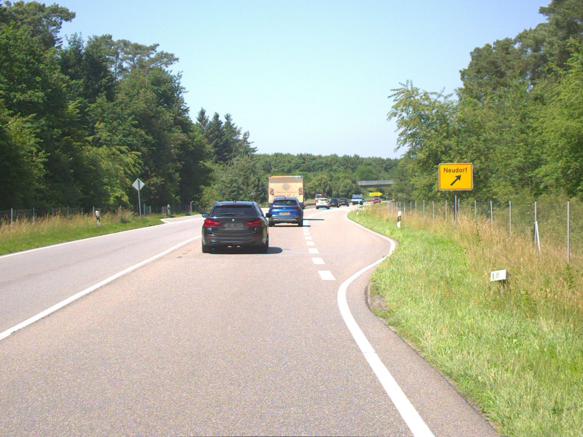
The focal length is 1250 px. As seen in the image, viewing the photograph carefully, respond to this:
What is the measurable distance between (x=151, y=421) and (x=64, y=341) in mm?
4879

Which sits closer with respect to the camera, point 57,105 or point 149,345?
point 149,345

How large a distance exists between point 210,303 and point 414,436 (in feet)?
33.7

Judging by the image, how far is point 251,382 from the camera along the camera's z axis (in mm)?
10398

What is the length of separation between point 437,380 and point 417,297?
7646 mm

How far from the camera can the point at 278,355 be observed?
12.2 meters

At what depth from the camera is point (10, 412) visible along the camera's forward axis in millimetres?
8855

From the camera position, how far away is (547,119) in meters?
77.3

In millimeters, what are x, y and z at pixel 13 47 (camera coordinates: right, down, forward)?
(-15699, -9569, 70208)

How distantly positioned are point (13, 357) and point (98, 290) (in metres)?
8.64

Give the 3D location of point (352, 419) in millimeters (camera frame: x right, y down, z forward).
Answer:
(427, 1393, 8731)

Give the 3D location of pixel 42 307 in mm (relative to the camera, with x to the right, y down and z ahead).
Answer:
(-3405, 1218, 17024)

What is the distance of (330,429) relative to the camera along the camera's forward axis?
27.1 feet

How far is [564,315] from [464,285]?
6357 millimetres

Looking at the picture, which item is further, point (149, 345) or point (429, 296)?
point (429, 296)

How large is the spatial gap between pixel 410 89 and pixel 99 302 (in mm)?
57250

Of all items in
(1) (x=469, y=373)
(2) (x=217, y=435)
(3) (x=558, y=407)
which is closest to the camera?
(2) (x=217, y=435)

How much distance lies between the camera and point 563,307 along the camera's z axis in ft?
48.1

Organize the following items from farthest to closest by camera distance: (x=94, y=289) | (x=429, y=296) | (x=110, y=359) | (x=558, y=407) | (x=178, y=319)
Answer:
1. (x=94, y=289)
2. (x=429, y=296)
3. (x=178, y=319)
4. (x=110, y=359)
5. (x=558, y=407)

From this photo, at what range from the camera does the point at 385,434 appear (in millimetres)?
8181

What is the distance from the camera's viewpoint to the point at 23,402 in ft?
30.4

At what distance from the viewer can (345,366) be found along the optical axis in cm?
1142
